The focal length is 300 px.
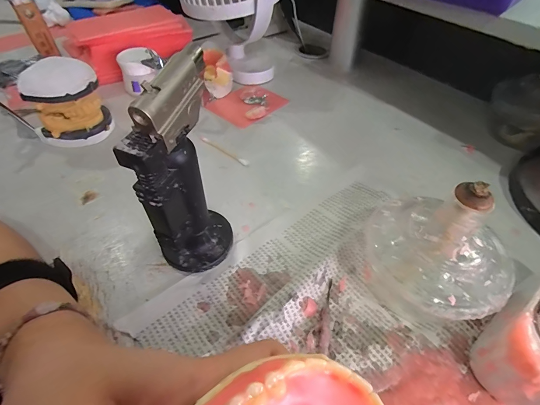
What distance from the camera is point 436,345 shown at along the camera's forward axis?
0.209 meters

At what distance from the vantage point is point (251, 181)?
319mm

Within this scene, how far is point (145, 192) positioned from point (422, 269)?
171 millimetres

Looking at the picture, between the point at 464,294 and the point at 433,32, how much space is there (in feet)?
1.633

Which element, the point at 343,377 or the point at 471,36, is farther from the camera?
the point at 471,36

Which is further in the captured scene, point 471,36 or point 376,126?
point 471,36

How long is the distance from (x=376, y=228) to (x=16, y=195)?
0.339 meters

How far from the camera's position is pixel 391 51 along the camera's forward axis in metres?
0.527

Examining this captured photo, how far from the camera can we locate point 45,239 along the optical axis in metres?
0.261

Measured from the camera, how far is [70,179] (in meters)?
0.314

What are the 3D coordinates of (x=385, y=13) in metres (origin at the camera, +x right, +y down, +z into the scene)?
(0.180, -0.294, 0.471)

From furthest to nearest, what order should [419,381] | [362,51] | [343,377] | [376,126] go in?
[362,51], [376,126], [419,381], [343,377]

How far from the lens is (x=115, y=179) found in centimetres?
31.1

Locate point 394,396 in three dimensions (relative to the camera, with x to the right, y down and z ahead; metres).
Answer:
(0.079, 0.123, 0.191)

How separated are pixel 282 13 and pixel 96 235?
0.559 metres

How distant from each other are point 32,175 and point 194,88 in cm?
25.6

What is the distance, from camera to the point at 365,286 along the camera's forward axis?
0.243 meters

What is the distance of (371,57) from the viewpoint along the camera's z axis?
0.498 meters

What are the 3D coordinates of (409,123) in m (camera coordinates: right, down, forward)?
(0.182, -0.102, 0.393)

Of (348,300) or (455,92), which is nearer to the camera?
(348,300)

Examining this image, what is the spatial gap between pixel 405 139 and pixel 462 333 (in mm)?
236

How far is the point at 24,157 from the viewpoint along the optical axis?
339 mm

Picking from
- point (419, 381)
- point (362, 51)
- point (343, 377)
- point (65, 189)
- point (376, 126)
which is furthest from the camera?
point (362, 51)
